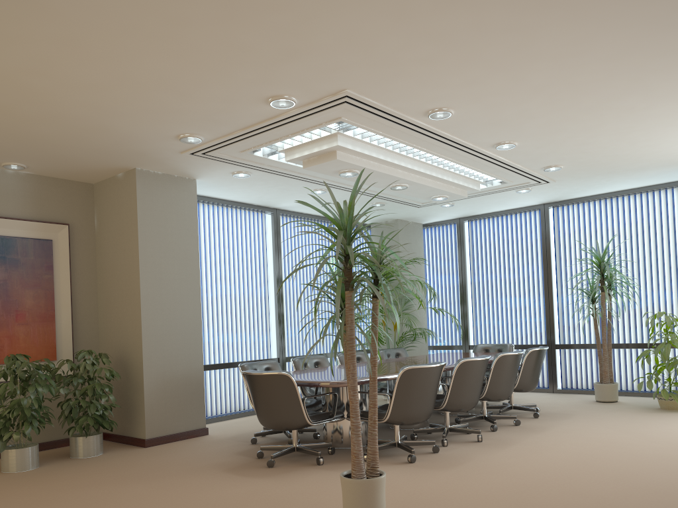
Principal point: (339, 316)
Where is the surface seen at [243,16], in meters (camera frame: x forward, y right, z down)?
(3.38, -0.55, -1.74)

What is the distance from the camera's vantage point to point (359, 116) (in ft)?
16.6

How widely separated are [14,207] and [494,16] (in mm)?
5248

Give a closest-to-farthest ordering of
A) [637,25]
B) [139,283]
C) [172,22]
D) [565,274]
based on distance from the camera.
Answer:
[172,22] < [637,25] < [139,283] < [565,274]

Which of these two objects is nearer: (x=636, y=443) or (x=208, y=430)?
(x=636, y=443)

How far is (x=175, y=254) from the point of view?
670 centimetres

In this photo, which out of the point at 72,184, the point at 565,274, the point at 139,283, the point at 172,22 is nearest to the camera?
the point at 172,22

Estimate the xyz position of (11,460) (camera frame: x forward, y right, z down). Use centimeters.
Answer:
(539, -302, 133)

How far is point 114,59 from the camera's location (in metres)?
3.84

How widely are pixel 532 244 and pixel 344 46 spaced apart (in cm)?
669

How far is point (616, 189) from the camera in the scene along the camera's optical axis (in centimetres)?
853

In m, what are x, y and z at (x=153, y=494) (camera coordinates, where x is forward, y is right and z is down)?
(4.46, -1.42, 1.36)

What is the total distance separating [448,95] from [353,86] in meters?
0.81

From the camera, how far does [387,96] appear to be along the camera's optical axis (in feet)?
15.3

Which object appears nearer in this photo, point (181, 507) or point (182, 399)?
point (181, 507)

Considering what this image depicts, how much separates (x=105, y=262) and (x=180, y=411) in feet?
6.38

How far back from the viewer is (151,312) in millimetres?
6428

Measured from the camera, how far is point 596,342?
29.6 ft

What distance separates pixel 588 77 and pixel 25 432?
18.5 feet

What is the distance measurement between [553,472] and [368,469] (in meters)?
2.09

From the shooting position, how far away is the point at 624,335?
8.78 metres

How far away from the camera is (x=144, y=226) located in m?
6.40

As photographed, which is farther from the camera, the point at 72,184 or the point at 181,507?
the point at 72,184
